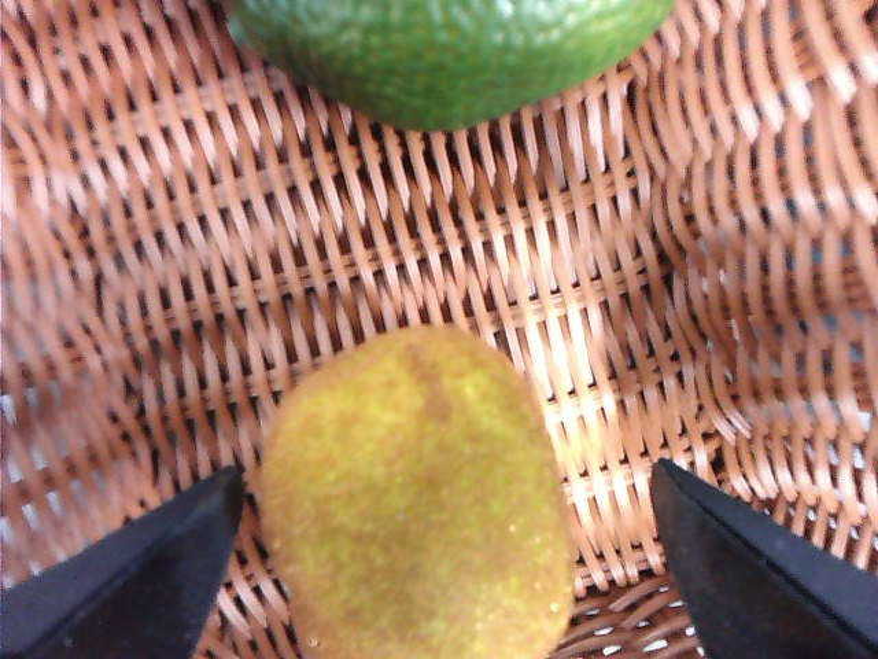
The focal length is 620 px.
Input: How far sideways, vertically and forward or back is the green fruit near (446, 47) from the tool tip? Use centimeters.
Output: 0.1 cm to the left, 7.8 cm up, 0.8 cm forward
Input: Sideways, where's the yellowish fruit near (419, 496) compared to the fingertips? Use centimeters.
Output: 0.6 cm to the left
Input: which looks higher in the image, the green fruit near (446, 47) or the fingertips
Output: the green fruit near (446, 47)
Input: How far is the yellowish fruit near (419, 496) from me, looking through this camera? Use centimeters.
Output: 9.9 cm
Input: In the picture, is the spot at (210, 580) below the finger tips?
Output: yes
